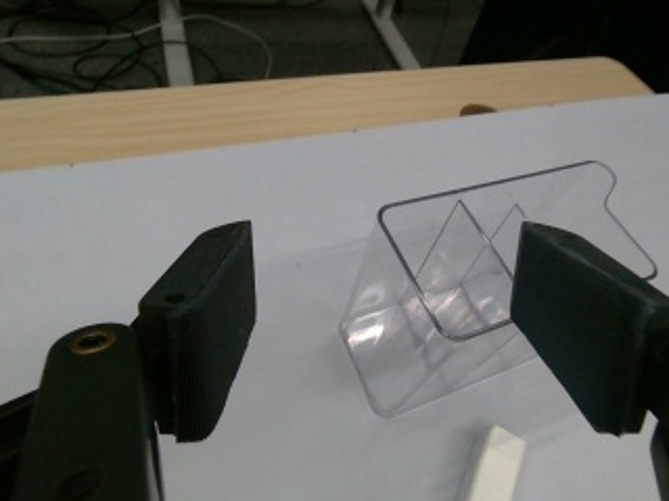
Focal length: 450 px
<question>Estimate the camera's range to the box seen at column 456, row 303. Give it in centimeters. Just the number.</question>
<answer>27.3</answer>
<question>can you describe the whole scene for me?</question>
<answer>a clear plastic container with dividers inside sits on a white surface, with part of a white stick-like object in front of it. two black gripper fingers reach in from the left and right. behind the white surface there's a light wood edge, and beyond that some tangled cables and pale legs or posts near the floor.</answer>
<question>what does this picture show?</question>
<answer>an open black gripper over a white surface with a clear plastic divided container and the end of a white stick-like object.</answer>
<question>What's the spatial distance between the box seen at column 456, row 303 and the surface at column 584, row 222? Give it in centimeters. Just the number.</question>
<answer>8.5</answer>
